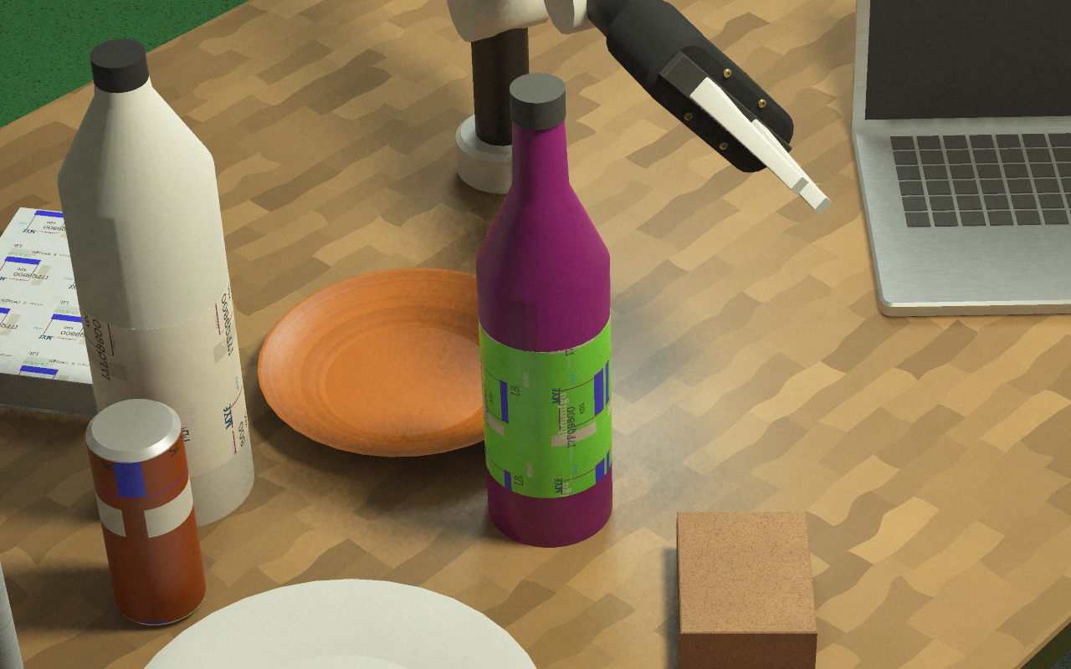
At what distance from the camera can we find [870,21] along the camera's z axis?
175.4cm

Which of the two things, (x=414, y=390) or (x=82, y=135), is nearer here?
(x=82, y=135)

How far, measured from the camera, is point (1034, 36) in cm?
175.9

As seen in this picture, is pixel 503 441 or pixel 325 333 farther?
pixel 325 333

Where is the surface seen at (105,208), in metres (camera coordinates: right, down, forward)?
(-0.236, -0.069, 1.355)

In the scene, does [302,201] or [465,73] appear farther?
[465,73]

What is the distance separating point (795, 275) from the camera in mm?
1682

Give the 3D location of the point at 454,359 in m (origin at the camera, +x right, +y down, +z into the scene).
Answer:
(-0.053, 0.016, 1.614)

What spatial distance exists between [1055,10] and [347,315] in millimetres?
550

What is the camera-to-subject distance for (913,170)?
1.754m

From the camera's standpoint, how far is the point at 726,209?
174.5 cm

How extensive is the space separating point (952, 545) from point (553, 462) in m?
0.246

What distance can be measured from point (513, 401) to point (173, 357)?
0.646 ft

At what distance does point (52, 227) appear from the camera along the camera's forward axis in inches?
66.92

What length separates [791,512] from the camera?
145.0cm

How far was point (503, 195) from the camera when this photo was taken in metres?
1.766
